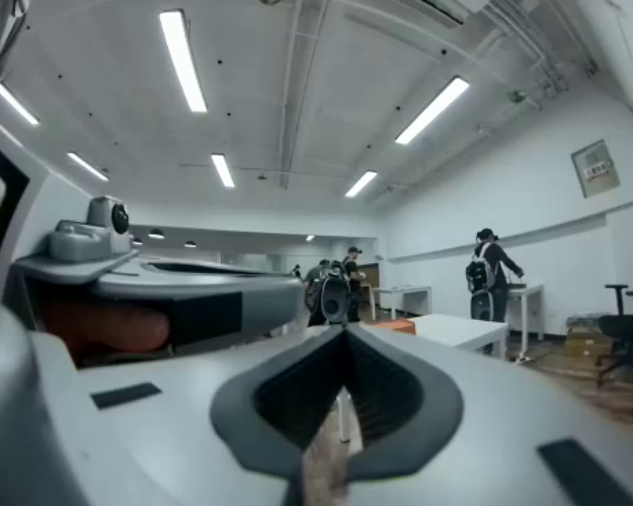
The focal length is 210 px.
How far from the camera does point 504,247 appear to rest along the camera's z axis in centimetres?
239.7

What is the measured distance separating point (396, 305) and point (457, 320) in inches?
174.33

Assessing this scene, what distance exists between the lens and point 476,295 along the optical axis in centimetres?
213.4

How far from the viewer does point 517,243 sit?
7.101ft

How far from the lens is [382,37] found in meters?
1.46

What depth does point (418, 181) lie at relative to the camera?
4185mm

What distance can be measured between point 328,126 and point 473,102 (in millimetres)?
2313

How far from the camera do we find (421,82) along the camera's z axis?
1922 millimetres

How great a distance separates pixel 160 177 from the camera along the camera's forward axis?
14.936ft

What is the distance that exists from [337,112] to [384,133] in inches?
37.10

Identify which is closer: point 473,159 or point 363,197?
point 473,159

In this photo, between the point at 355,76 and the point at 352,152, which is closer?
the point at 355,76

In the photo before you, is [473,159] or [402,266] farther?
[402,266]

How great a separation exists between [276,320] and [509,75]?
323.9cm

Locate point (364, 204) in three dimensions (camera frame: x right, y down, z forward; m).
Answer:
(1.407, -1.406, 5.866)

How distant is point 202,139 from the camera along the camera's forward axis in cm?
361.6

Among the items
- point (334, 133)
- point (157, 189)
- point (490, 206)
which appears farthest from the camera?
point (157, 189)

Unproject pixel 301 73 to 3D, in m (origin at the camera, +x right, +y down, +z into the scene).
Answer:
(-0.276, -2.315, 2.145)

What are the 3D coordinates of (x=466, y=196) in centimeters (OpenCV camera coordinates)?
(260.6, -93.0, 296.2)

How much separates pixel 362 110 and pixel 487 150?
2154mm

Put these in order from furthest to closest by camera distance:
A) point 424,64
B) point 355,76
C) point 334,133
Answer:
point 334,133 → point 355,76 → point 424,64

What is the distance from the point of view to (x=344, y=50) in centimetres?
170.2

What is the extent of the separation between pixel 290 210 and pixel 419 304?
395.7 centimetres
